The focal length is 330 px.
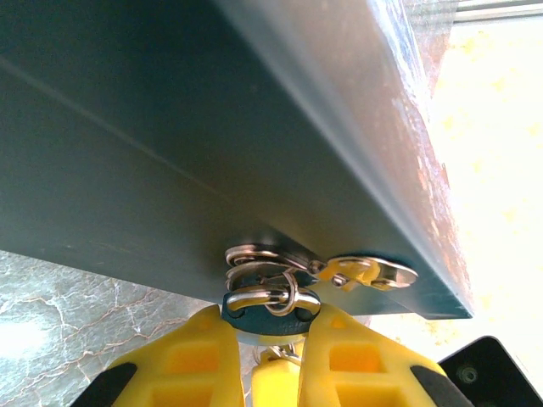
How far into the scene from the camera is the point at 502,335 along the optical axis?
0.509 meters

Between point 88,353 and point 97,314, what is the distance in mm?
19

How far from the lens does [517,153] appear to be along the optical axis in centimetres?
53.4

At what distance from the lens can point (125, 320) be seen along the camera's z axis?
16.2cm

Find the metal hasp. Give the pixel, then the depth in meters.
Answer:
(365, 274), 0.074 meters

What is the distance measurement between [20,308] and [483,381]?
196 millimetres

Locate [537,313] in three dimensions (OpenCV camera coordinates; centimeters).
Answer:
(40.1, 16.2, 49.1)

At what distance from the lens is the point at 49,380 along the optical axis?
0.138 metres

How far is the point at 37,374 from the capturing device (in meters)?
0.134

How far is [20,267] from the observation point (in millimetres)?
120

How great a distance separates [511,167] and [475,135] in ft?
0.257

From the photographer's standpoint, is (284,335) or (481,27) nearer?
(284,335)

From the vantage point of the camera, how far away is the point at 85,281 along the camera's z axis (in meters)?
0.141

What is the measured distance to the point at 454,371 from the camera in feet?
0.522

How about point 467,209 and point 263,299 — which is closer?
point 263,299

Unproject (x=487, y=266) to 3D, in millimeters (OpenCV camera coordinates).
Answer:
(355, 101, 534)

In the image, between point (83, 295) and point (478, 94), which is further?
point (478, 94)

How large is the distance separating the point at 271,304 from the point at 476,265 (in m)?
0.582
